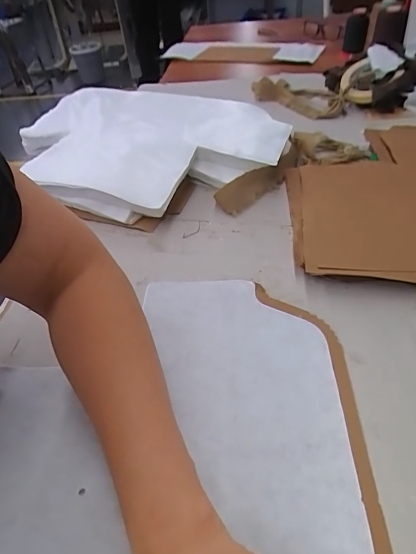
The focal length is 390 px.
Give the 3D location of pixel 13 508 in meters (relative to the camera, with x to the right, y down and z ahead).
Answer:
(-0.135, 0.160, 0.272)

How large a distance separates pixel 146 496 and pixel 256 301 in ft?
0.697

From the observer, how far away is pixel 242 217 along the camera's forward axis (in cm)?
50.6

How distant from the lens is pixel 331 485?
10.72 inches

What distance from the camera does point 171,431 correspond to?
26.0 centimetres

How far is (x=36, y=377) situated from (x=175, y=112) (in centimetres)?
47.1

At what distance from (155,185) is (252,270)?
0.540ft

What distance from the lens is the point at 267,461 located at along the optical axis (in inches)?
11.32

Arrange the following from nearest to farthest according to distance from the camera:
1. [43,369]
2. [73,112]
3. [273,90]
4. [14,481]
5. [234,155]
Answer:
[14,481] → [43,369] → [234,155] → [73,112] → [273,90]

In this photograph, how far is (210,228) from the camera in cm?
49.8

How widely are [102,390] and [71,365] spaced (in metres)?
0.038

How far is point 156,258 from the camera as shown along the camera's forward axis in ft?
1.510

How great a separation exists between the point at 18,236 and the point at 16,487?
0.180m

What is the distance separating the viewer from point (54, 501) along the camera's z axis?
274mm

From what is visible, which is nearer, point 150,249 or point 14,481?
point 14,481

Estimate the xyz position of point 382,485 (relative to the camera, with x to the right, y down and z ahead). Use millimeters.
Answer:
(121, 145, 272)

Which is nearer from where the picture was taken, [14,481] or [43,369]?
[14,481]

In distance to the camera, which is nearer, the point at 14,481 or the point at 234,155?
the point at 14,481

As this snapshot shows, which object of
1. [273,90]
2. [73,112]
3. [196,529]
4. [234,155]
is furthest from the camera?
[273,90]

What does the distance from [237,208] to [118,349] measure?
0.972ft

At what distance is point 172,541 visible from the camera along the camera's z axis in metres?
0.219

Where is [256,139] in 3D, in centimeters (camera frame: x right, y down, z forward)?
(6.7, -19.0, 54.2)

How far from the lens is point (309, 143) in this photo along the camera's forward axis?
55.8 centimetres
